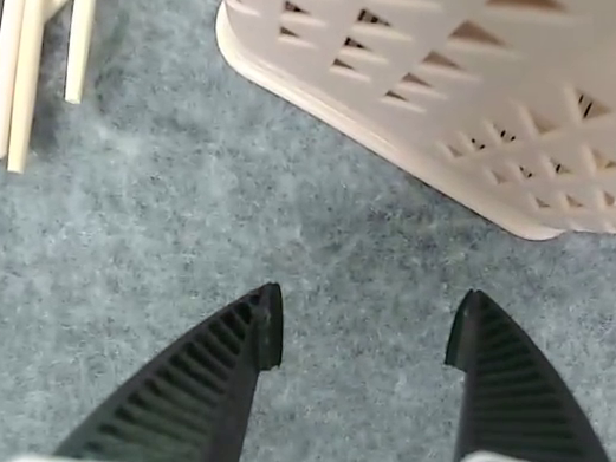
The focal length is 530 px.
The camera is separated from the surface at (267, 298) by 127 mm.
Going straight from the surface at (23, 238) to the surface at (59, 437) covers 64 mm.
The surface at (12, 347) and the surface at (54, 373) sit about 16 mm from each other.
Along the camera's viewing axis, the surface at (154, 260) is 176 mm out.
Relative to the camera, the surface at (65, 147) sits at a depth of 174 mm.
The z-distance from the camera to the surface at (23, 238) is 173 mm.
